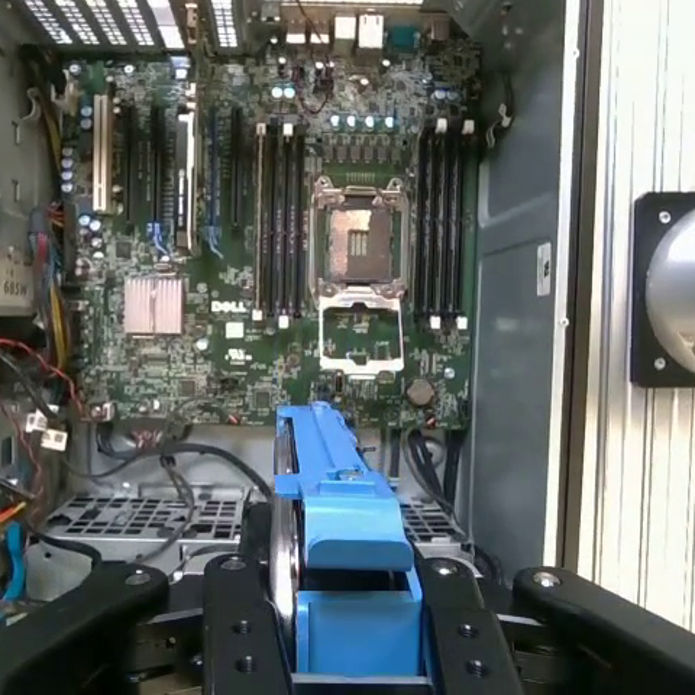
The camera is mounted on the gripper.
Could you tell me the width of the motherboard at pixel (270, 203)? 31.5cm
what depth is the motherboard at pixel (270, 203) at 43.7cm
